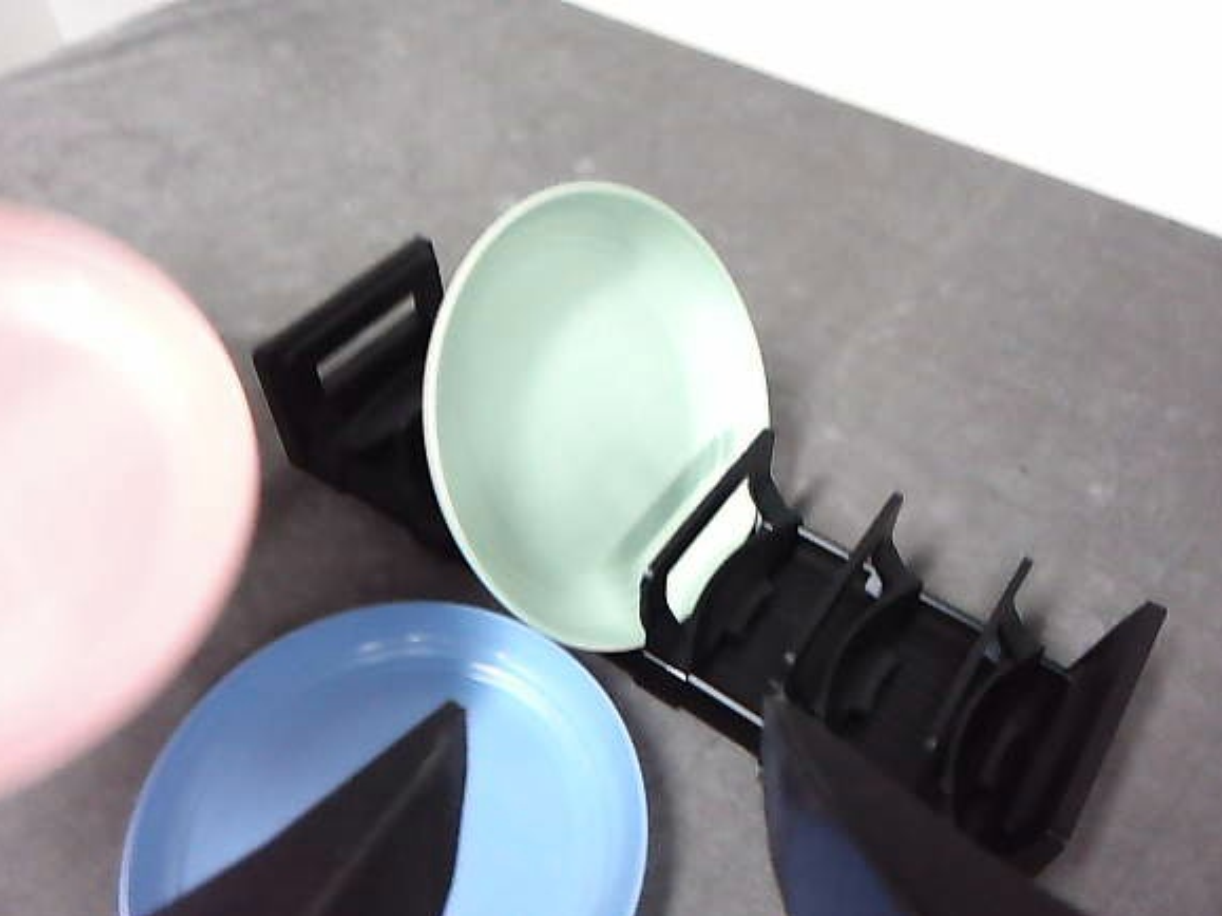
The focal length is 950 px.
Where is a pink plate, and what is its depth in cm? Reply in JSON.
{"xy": [91, 452], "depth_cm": 32.9}
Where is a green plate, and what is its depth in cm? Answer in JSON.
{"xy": [592, 391], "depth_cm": 43.4}
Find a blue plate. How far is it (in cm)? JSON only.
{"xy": [549, 866], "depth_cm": 37.7}
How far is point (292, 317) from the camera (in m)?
0.588
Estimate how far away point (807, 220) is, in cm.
66.6
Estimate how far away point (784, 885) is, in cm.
11.1
